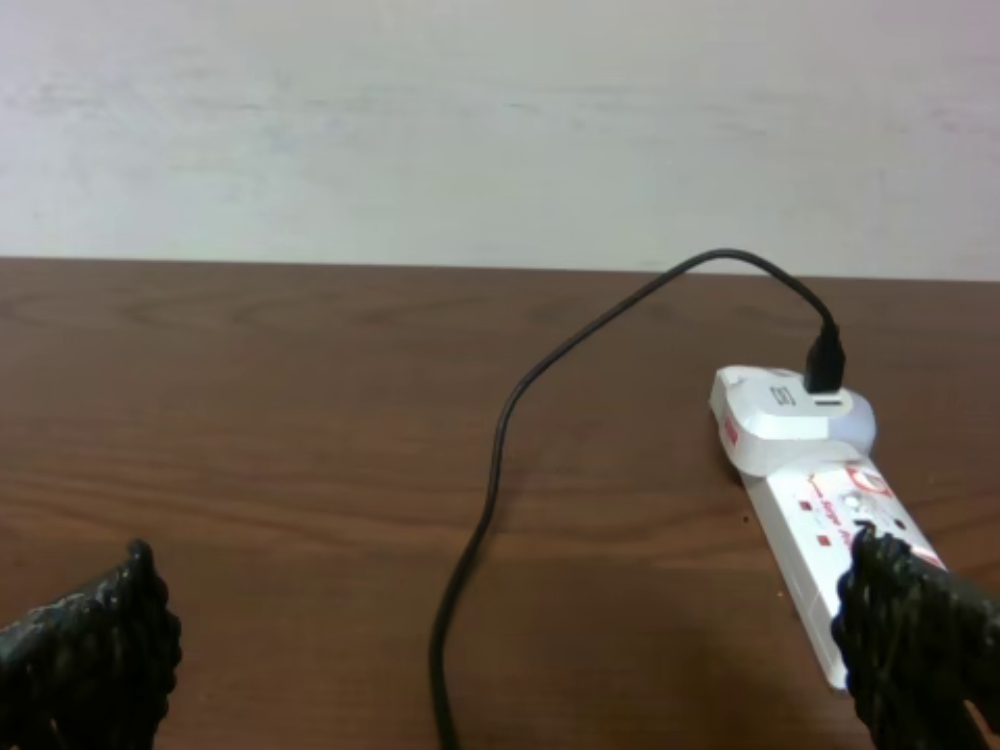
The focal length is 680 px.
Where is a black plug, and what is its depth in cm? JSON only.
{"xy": [826, 361], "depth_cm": 33.1}
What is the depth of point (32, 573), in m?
0.31
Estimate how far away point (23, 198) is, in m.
0.61
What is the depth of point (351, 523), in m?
0.34
